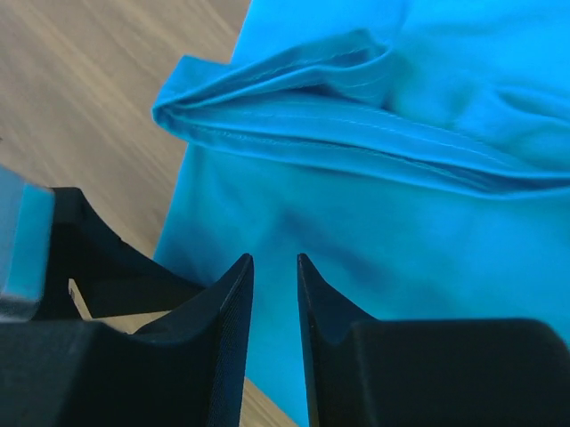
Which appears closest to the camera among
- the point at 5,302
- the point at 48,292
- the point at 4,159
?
the point at 5,302

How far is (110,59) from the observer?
255 millimetres

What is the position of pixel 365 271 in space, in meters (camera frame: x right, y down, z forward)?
(0.040, 0.029, 0.177)

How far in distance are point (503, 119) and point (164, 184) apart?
208 millimetres

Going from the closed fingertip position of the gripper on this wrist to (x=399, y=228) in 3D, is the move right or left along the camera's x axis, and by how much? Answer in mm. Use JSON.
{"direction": "right", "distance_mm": 60}

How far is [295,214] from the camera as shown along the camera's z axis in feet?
0.621

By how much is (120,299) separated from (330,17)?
18.7cm

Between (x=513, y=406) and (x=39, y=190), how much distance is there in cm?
11.3

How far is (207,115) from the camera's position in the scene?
0.626ft

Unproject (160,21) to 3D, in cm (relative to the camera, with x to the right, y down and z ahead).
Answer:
(-8.3, -12.7, 22.7)

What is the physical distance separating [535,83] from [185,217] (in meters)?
0.195

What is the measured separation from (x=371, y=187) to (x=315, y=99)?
5.2 centimetres

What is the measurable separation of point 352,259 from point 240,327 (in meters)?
0.084

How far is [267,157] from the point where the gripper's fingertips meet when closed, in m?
0.062

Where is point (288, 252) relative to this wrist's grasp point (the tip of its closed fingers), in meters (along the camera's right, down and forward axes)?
(0.006, 0.001, 0.047)

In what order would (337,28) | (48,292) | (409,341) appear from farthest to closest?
(337,28) > (48,292) > (409,341)

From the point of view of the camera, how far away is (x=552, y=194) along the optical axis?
0.133 m

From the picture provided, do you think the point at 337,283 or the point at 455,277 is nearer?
the point at 455,277

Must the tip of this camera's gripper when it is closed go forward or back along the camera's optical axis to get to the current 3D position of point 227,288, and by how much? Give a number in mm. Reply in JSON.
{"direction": "back", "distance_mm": 45}

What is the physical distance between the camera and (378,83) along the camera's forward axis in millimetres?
160

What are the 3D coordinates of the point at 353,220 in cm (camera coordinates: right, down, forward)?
(3.3, 0.2, 17.6)

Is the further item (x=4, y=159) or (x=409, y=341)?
(x=4, y=159)

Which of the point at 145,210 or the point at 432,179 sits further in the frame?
the point at 145,210

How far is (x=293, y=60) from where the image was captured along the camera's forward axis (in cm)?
16.7

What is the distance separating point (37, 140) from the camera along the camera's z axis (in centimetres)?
31.9

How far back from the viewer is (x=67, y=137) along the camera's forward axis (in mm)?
297

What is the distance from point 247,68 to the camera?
0.564 ft
